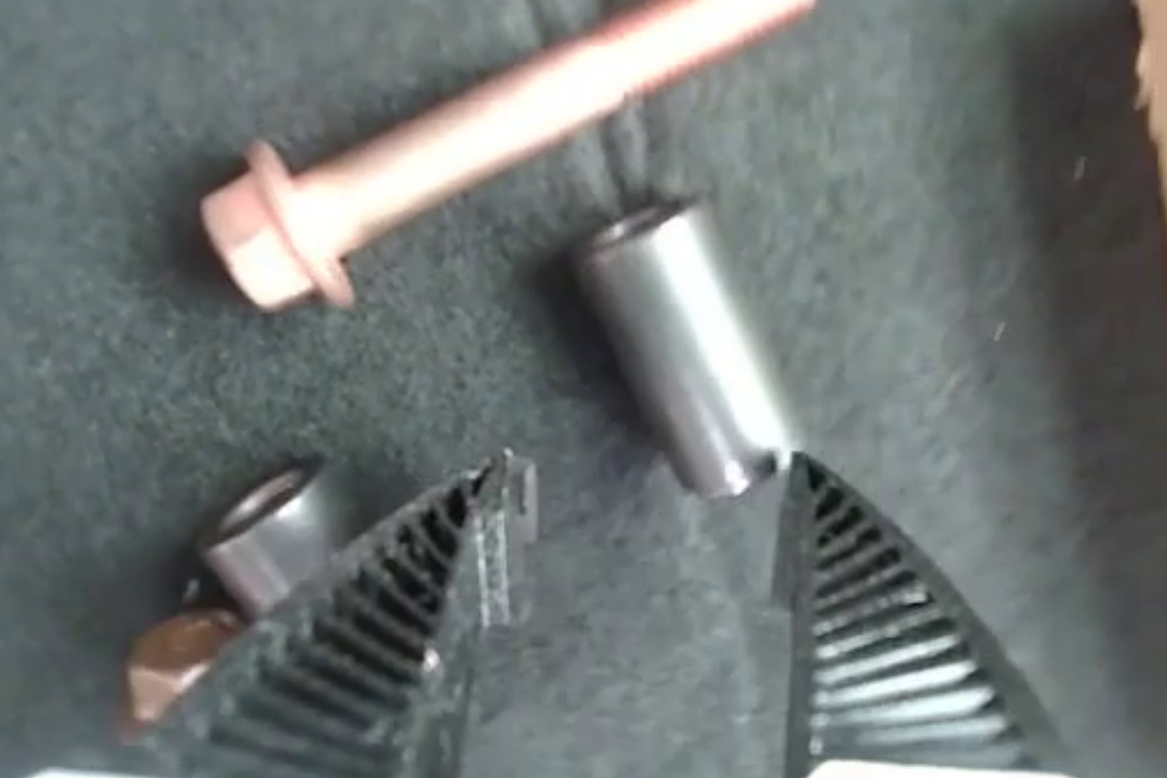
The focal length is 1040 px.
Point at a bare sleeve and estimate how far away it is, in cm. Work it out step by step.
Pixel: (684, 344)
Edge pixels: (631, 218), (756, 479)
Size in pixels = √((756 - 631)² + (479 - 218)²) = 289 px
Physical size ≈ 3.5 cm
Depth = focal length × physical size / size in pixels = 1040 × 3.5 / 289 = 12.6 cm
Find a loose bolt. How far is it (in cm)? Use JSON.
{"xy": [507, 123], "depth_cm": 11.4}
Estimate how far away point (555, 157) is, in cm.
12.3
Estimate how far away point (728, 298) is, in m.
0.12
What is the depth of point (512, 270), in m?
0.13
